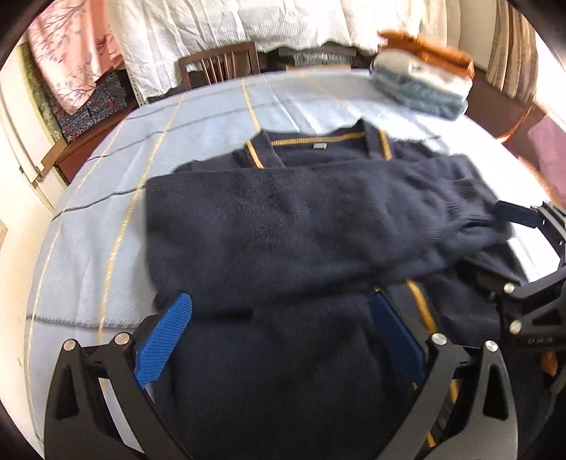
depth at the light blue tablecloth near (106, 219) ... 188 mm
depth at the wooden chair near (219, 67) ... 741 mm
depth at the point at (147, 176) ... 231 mm
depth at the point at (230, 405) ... 87 mm
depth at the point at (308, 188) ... 170 mm
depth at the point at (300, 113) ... 301 mm
